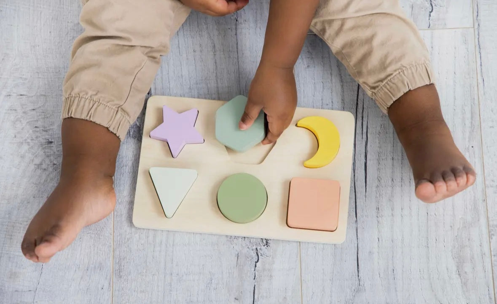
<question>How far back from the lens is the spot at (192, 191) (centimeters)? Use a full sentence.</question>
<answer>The distance from the camera to the spot at (192, 191) is 86.2 centimeters.</answer>
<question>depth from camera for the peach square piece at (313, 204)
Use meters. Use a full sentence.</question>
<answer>The depth of the peach square piece at (313, 204) is 0.853 meters.</answer>
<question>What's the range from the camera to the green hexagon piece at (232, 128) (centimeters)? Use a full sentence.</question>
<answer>The z-distance from the camera to the green hexagon piece at (232, 128) is 86.8 centimeters.</answer>
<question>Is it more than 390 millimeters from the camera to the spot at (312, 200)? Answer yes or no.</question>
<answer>Yes</answer>
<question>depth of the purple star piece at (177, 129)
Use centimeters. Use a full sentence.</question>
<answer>Measured from the camera, the purple star piece at (177, 129) is 87.5 centimeters away.</answer>
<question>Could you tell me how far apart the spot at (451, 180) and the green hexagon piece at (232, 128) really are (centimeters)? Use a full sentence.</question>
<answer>Measured point to point, the spot at (451, 180) and the green hexagon piece at (232, 128) are 27.7 centimeters apart.</answer>
